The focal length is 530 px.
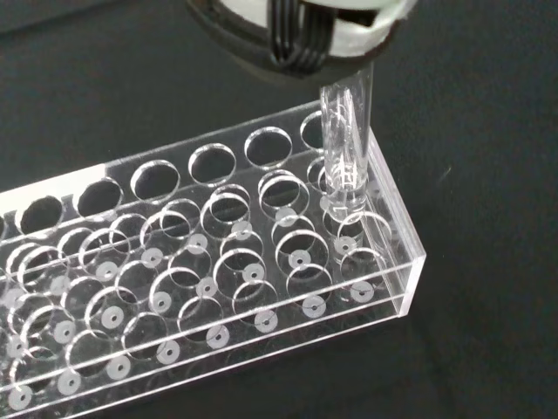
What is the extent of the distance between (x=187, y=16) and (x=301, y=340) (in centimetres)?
23.2

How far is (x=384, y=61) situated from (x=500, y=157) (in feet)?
0.299

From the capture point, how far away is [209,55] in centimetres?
34.2

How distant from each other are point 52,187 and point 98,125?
112mm

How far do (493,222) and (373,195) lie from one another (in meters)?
0.093

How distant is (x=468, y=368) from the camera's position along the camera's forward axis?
0.240 metres

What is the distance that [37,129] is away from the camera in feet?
1.085

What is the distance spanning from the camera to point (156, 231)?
0.242 metres

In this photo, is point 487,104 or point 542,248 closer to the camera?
point 542,248

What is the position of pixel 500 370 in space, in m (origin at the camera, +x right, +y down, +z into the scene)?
(0.097, 0.071, 0.238)

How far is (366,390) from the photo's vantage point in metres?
0.241

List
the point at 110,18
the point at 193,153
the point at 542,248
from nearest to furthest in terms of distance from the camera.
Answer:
the point at 193,153 → the point at 542,248 → the point at 110,18

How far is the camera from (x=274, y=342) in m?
0.253

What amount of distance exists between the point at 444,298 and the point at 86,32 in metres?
0.287

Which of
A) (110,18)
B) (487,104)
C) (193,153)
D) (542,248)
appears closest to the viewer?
(193,153)

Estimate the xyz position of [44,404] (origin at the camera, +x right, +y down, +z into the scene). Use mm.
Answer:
(-110, 90, 249)

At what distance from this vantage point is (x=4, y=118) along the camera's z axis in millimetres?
338

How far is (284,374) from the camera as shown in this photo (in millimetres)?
248

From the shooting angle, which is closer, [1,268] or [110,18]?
[1,268]

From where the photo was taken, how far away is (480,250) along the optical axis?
0.263 meters

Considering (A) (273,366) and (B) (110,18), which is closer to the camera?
(A) (273,366)

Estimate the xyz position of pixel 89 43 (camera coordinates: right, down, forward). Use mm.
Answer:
(-128, -112, 359)

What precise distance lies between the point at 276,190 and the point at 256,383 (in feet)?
0.299
